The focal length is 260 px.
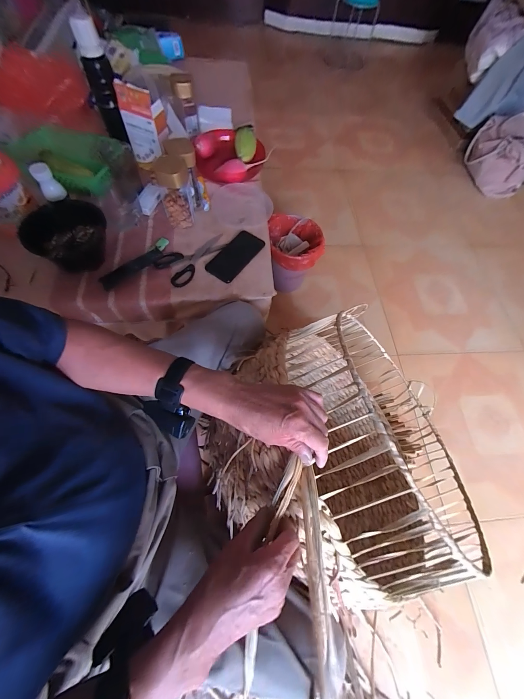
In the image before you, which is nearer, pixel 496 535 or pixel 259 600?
pixel 259 600

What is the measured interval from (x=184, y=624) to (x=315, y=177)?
1.74 meters

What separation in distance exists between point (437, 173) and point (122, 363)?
2046mm

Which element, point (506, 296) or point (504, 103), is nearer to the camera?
point (506, 296)

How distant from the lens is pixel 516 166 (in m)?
1.36

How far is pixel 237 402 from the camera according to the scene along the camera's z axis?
0.33 meters

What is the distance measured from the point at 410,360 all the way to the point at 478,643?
2.777 feet

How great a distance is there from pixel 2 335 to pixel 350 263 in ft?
4.22

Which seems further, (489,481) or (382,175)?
(382,175)

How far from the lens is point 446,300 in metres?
1.19

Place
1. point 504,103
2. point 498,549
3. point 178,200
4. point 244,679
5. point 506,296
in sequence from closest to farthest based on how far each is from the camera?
1. point 244,679
2. point 178,200
3. point 498,549
4. point 506,296
5. point 504,103

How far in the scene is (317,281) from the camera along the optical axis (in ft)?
4.00

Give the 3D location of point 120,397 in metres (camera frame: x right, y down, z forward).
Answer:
(-0.238, 0.081, 0.439)

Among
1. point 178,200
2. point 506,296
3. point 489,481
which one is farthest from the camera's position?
point 506,296

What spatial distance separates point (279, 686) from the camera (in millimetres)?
335

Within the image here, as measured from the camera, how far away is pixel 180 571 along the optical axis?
390 millimetres

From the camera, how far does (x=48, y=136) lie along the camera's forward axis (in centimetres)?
71.2

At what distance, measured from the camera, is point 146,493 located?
1.256 ft

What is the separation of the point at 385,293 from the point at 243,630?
1.22m

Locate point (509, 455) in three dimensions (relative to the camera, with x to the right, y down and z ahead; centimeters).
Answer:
(84.8, 36.2, 89.6)

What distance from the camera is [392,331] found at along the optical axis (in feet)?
3.71

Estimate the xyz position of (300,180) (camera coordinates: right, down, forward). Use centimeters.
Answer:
(21.1, -91.4, 141.9)

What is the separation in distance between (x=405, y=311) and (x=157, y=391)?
1163 millimetres
